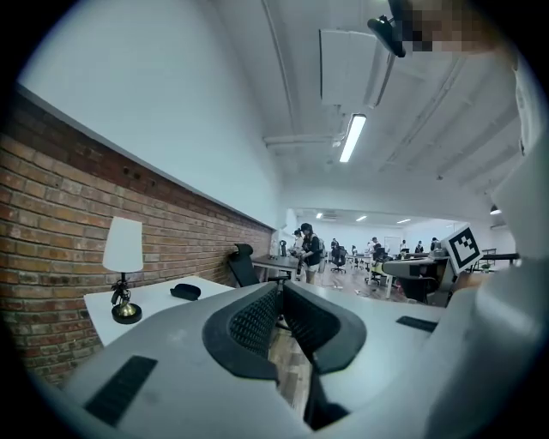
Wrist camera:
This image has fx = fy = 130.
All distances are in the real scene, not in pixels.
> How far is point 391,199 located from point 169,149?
14 feet
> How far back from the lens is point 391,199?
9 feet
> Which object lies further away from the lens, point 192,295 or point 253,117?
point 253,117
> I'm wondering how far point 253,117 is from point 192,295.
7 feet
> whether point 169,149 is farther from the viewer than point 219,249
no
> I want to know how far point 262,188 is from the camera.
7 feet
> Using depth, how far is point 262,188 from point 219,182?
4 feet
